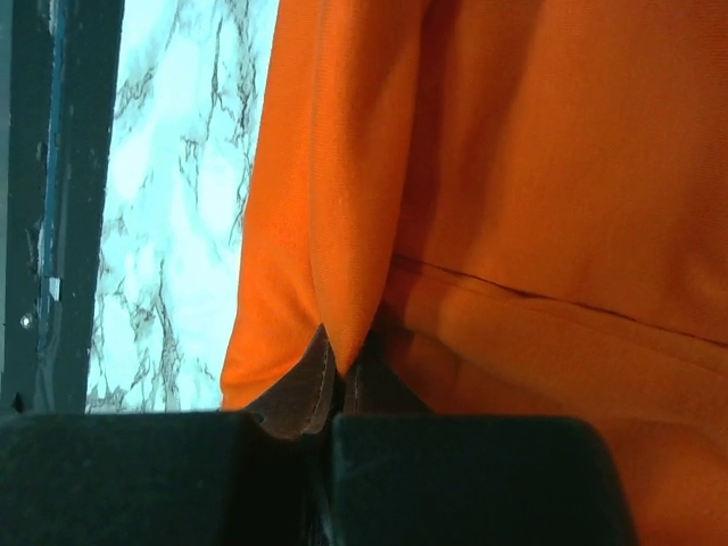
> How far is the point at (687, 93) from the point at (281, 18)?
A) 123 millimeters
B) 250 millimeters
A)
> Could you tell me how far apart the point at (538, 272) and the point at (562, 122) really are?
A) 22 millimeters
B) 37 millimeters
B)
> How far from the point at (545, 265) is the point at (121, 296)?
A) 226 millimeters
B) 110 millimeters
A)
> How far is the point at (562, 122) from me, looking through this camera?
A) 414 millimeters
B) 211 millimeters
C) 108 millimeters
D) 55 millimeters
C)
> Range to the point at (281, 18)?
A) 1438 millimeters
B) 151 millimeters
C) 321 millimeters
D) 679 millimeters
B)
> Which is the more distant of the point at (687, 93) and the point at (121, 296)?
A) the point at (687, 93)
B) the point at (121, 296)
B)
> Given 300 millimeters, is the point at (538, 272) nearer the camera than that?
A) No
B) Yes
B)
